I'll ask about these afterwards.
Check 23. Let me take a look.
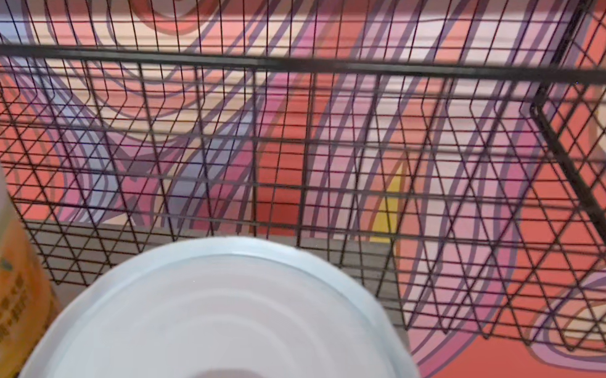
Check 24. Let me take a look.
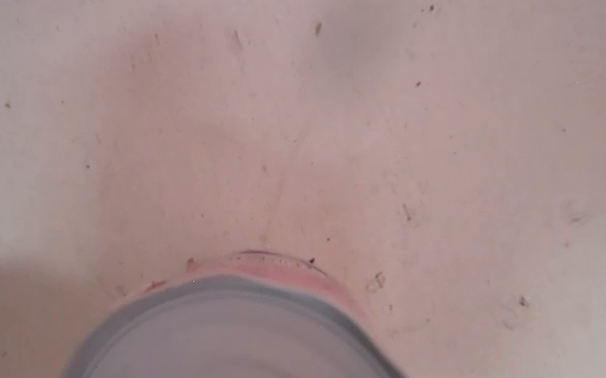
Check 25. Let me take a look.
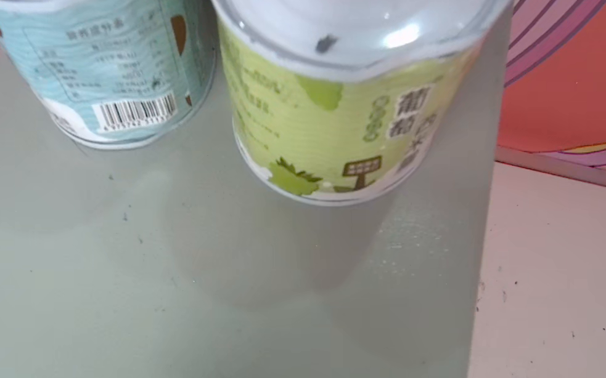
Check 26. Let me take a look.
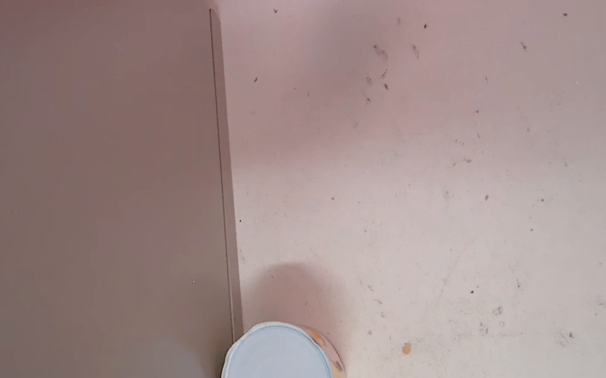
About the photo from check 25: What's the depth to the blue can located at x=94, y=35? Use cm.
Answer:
It's 11.7 cm away.
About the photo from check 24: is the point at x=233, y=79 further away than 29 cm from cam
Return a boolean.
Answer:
False
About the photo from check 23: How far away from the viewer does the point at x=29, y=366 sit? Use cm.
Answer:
Approximately 7.1 cm.
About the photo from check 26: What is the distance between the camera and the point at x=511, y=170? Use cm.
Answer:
I'd say 33.2 cm.
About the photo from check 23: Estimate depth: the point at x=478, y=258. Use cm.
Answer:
Maybe 37.9 cm.
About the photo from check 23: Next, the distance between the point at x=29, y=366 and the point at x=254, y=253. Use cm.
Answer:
It's about 5.3 cm.
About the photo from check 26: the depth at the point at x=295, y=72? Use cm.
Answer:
The depth is 39.2 cm.
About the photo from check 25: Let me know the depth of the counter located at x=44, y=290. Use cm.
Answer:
Roughly 13.1 cm from the viewpoint.
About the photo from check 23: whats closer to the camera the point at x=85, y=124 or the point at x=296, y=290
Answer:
The nearer one is the point at x=296, y=290.
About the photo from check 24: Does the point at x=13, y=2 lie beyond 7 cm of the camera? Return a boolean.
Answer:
True
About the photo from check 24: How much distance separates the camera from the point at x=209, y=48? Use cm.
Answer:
Roughly 13.7 cm.
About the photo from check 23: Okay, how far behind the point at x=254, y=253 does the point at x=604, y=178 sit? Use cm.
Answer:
About 23.9 cm further away.
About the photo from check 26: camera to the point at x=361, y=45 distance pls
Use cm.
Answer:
The point at x=361, y=45 sits about 38.7 cm away.
